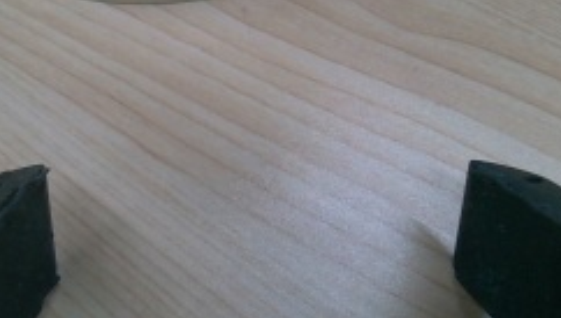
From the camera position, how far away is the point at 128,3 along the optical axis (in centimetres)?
13.0

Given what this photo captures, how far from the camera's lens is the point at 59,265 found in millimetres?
97

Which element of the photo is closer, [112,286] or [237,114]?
[112,286]

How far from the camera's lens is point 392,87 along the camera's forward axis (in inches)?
5.03

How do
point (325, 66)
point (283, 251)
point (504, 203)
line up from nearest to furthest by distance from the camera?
point (504, 203)
point (283, 251)
point (325, 66)

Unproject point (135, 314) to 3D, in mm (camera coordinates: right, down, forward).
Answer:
(-28, 30, 95)

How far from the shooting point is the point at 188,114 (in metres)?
0.117

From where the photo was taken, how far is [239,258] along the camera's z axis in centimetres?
10.3

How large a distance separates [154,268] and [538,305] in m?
0.066

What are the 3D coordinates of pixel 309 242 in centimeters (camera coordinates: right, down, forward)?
(0.6, 1.7, 10.7)

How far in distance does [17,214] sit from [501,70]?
0.117 meters

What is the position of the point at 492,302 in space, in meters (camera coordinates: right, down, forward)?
(0.034, 0.023, 0.086)

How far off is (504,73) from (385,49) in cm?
2.9

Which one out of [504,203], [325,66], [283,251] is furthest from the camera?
[325,66]

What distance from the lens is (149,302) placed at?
96mm

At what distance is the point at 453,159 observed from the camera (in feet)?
0.394

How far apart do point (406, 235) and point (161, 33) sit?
0.253 feet

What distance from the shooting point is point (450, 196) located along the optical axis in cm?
11.6

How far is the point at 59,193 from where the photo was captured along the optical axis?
0.104 metres

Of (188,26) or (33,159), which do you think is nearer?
(33,159)

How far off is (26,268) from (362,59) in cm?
9.3
